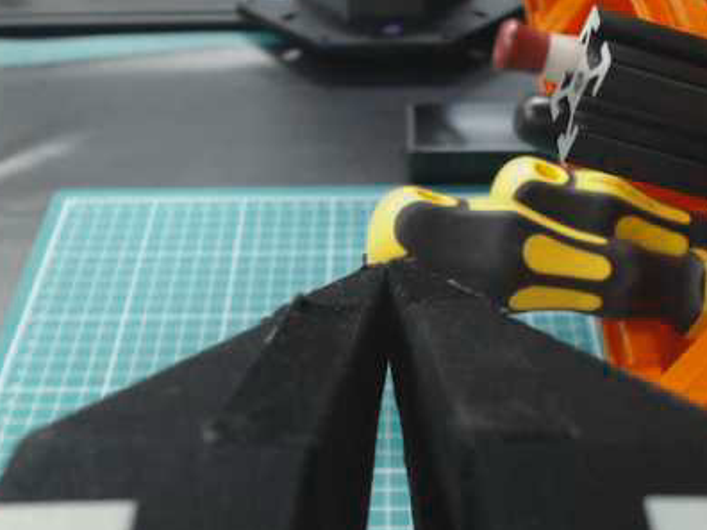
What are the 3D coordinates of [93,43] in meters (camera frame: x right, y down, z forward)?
(-0.153, -0.131, 0.686)

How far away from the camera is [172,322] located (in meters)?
0.493

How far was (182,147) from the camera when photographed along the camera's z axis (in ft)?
1.961

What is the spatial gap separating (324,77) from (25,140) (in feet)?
0.537

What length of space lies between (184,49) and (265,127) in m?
0.100

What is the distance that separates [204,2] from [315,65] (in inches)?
4.58

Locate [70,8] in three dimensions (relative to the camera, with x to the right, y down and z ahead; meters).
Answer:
(-0.179, -0.162, 0.733)

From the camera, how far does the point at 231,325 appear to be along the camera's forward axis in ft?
1.589

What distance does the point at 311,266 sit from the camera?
1.688ft

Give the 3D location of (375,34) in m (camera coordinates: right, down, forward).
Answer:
(0.012, -0.126, 0.632)

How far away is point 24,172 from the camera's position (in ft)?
1.928

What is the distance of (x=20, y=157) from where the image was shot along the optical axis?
1.961ft

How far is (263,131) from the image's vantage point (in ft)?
1.988

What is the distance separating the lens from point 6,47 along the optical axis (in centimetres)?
68.6

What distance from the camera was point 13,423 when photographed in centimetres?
45.1

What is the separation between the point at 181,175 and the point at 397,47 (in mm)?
141
